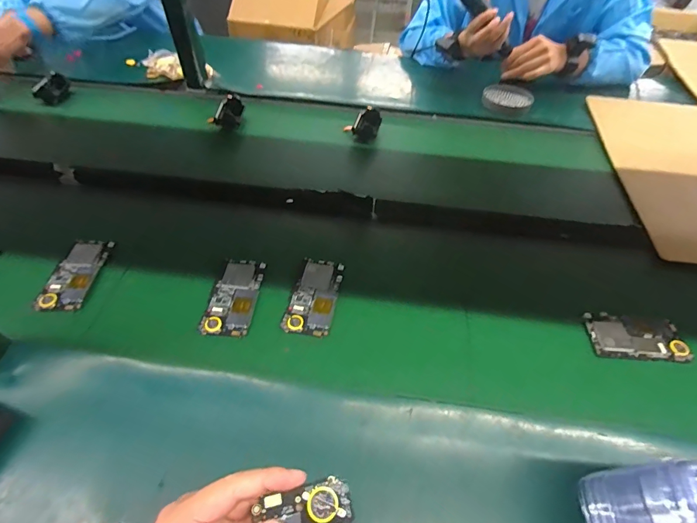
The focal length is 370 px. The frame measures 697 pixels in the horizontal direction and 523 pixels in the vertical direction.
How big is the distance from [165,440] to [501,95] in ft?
3.038

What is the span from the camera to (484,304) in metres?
0.629

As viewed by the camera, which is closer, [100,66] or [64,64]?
[64,64]

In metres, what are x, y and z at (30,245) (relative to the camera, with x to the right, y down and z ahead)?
(-0.628, -0.032, 0.735)

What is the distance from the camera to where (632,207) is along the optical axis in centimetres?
67.8

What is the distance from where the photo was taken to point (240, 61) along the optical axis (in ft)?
3.461

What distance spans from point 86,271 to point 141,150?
0.372 metres

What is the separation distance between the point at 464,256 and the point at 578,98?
1.777ft

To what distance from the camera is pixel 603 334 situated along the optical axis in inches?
19.44

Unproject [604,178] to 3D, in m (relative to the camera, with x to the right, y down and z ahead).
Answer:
(0.505, -0.164, 0.736)

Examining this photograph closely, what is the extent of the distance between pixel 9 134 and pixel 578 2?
1.441 metres

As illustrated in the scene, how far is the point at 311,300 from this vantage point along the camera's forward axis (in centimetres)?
52.2

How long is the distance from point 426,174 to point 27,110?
93.6 cm

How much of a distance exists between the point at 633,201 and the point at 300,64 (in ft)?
2.763

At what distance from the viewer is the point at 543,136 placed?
2.712ft

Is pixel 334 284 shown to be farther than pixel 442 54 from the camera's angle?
No

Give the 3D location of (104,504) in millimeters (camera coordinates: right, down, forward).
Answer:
(-244, 244, 374)

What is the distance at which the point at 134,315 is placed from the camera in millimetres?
514

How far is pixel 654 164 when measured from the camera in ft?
2.409

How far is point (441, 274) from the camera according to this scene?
647 mm

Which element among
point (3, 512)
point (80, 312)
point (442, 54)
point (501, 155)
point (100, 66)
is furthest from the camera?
point (100, 66)

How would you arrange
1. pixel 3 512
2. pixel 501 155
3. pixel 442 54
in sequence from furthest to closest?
pixel 442 54 → pixel 501 155 → pixel 3 512
